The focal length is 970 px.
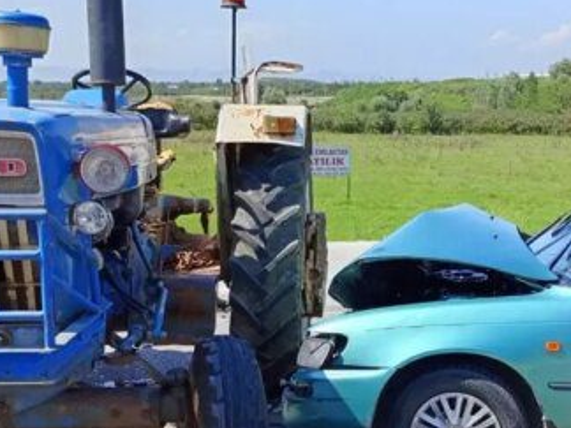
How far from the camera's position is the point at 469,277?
194 inches

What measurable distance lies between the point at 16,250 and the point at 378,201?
563 inches

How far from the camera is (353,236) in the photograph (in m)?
13.0

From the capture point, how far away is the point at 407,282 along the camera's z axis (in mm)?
5076

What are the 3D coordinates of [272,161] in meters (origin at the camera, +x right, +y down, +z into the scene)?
(-0.07, -0.30, 5.58)

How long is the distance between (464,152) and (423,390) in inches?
1175

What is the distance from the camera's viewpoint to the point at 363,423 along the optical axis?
14.5 feet

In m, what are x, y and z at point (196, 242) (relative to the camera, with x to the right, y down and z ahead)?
(-0.61, 0.20, 6.91)

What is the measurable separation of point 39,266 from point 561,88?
220 feet

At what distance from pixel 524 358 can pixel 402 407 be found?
0.60m

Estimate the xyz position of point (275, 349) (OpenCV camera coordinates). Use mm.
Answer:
(-51, 729, 5244)

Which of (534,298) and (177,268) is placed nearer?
(534,298)

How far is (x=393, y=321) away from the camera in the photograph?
14.7 ft

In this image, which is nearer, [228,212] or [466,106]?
[228,212]

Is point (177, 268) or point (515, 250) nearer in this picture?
point (515, 250)

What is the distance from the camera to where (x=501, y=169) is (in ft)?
83.3

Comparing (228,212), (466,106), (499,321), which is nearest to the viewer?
(499,321)

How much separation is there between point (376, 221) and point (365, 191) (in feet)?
17.2

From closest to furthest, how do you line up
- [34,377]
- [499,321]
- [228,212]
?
[34,377], [499,321], [228,212]

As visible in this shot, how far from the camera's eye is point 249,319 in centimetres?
521

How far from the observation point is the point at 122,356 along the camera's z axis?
4219 mm

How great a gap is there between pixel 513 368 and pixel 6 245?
2.17 m

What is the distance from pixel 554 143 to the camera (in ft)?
137
